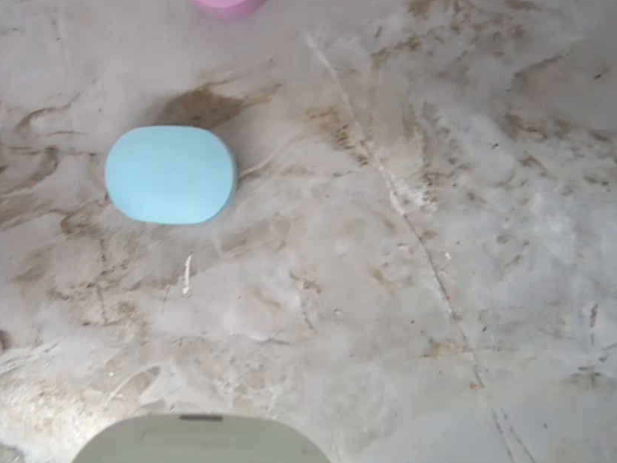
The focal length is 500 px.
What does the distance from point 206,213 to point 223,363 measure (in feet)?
0.242

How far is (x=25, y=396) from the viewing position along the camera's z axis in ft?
0.802

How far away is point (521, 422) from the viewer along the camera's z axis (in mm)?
245

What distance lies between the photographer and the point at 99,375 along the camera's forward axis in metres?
0.244

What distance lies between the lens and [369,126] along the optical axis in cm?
23.9

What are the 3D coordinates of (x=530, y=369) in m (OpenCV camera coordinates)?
(0.093, 0.057, 0.244)

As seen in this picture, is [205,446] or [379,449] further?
[379,449]

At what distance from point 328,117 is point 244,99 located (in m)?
0.040

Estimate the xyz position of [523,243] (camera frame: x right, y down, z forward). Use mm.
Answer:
(89, 6, 241)

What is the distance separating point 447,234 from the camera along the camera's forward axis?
241 mm

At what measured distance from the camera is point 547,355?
0.799ft

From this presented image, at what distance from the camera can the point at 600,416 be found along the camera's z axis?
245 millimetres

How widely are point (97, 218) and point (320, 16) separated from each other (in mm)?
139

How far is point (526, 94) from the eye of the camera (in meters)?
0.238

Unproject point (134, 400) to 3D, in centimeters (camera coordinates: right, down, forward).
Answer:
(-9.1, 8.2, 24.5)

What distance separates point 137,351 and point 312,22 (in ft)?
0.560

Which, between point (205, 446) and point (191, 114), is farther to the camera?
point (191, 114)

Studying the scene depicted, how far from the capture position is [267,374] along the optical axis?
0.244 m

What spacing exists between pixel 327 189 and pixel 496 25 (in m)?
0.093

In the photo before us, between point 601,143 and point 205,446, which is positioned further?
point 601,143

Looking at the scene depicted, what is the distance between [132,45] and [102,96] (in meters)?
0.027
